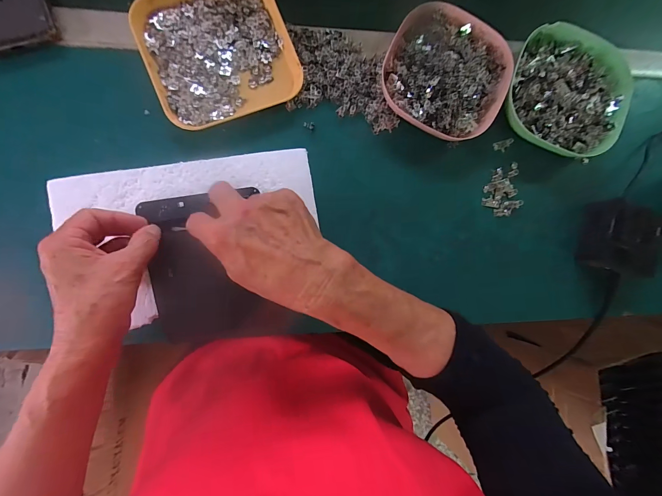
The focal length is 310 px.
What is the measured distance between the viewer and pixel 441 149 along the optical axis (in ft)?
1.18

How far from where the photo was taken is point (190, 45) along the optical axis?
323 mm

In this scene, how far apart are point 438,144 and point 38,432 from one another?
0.43 metres

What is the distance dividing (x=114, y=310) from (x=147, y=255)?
4.8cm

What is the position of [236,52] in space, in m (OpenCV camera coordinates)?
(-0.099, -0.207, 0.329)

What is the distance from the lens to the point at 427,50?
1.086 ft

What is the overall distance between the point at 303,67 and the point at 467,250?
27.1cm

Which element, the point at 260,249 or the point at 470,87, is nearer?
the point at 260,249

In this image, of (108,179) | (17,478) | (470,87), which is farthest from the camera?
(470,87)

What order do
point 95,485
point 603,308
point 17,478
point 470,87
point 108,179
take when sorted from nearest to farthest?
point 17,478, point 108,179, point 470,87, point 603,308, point 95,485

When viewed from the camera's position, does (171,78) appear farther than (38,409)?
Yes

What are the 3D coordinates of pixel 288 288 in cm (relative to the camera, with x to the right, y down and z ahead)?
(-3.0, 2.9, 22.3)

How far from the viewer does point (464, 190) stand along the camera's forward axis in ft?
1.20

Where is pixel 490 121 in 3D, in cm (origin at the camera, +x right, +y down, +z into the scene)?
(17.4, -13.8, 34.0)

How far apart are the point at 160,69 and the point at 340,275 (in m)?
0.28

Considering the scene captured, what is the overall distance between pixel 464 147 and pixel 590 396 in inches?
18.54

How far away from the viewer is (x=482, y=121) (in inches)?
13.64

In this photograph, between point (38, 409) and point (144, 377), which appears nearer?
point (38, 409)

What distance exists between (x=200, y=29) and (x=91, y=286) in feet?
0.90

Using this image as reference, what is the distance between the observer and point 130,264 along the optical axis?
238 millimetres

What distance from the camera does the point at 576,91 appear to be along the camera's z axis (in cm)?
34.8

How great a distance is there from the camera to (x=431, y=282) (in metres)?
0.35

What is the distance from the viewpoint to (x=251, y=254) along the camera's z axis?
218 mm
